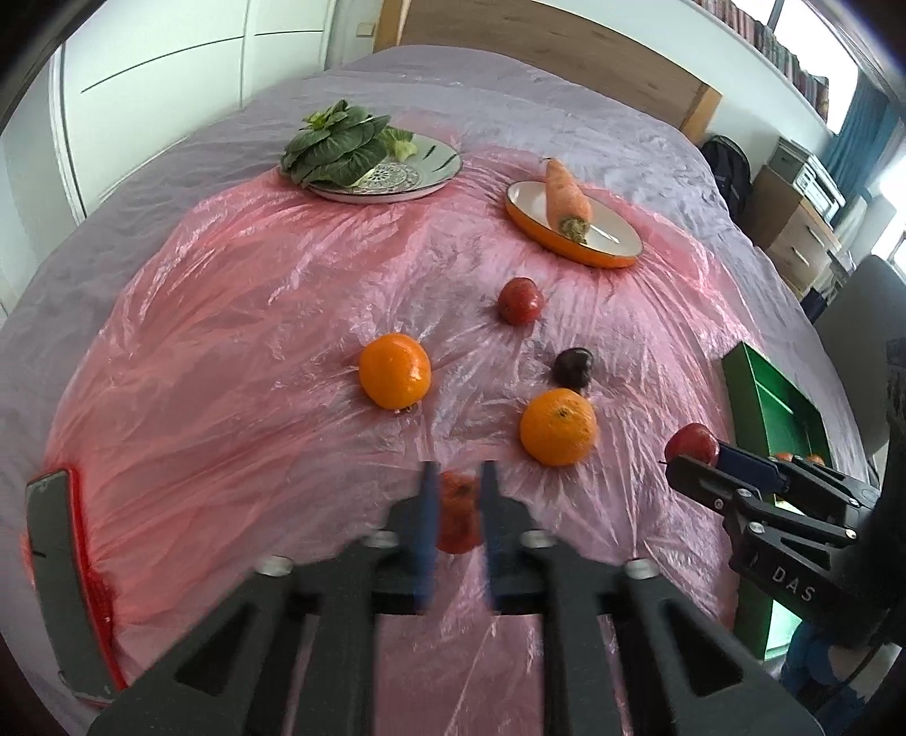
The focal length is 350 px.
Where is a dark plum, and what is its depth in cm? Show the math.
Pixel: (573, 367)
Edge pixels: (553, 362), (591, 373)
Size in pixels = √((591 − 553)² + (373 − 362)²) = 40 px
Actual size ≈ 2.6 cm
Depth = focal length × actual size / size in pixels = 350 × 2.6 / 40 = 22.8 cm
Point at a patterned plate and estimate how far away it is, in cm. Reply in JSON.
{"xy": [436, 163], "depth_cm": 37.6}
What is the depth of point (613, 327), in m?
0.26
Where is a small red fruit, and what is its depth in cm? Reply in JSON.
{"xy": [457, 518], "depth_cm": 11.1}
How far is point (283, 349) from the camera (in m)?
0.18
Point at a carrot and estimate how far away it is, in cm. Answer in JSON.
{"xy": [567, 195], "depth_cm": 31.5}
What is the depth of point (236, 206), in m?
0.23
